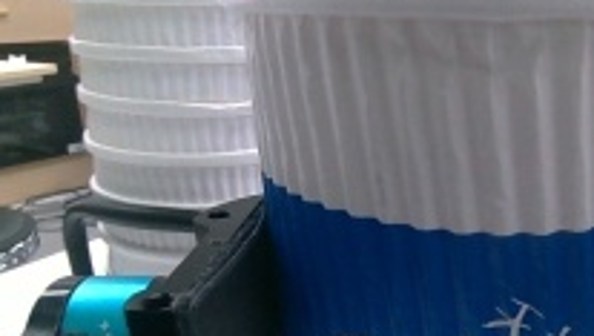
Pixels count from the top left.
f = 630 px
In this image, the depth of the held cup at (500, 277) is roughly 2.5 inches.
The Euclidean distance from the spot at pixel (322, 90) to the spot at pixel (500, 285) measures 1.1 inches.
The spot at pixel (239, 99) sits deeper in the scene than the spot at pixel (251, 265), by 3.8 inches.
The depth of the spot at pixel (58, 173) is 110.2 inches.
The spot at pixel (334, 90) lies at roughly 2.6 inches from the camera.
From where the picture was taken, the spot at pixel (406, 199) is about 2.6 inches away.
